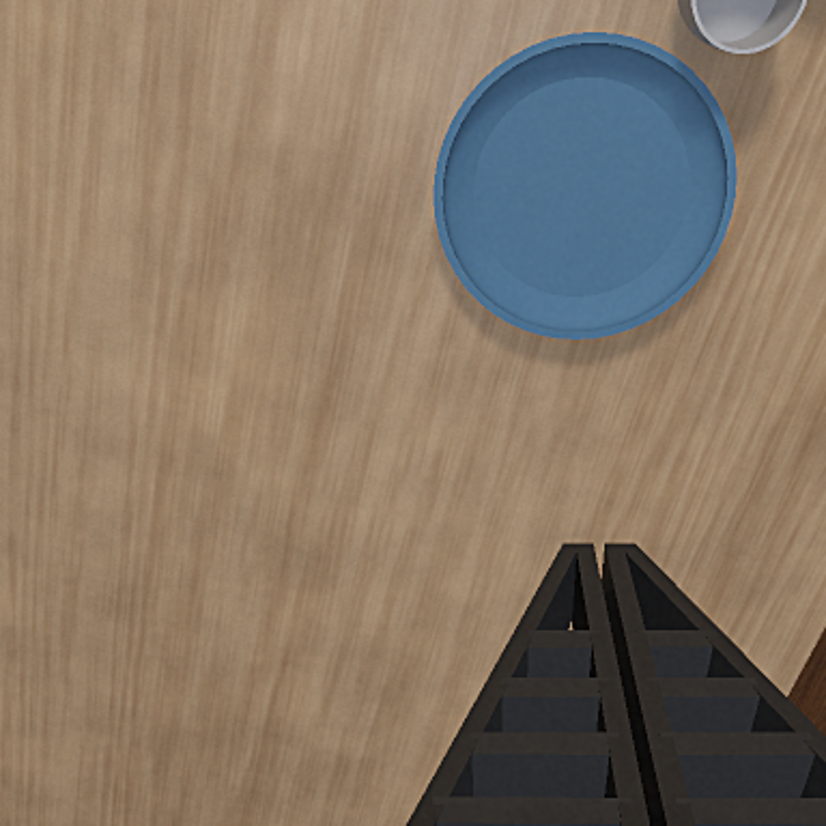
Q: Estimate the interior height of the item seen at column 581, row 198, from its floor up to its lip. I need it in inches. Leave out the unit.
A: 0.4
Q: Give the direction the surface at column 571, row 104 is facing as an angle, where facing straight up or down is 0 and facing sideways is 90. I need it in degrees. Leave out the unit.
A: 0
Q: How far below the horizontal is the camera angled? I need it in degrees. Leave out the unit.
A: 64
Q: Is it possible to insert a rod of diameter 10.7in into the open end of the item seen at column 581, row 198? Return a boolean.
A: False
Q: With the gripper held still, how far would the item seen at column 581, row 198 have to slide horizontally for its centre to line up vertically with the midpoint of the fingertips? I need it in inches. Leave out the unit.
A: 2.1
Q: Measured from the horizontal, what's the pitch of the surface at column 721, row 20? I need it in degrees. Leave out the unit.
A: 0
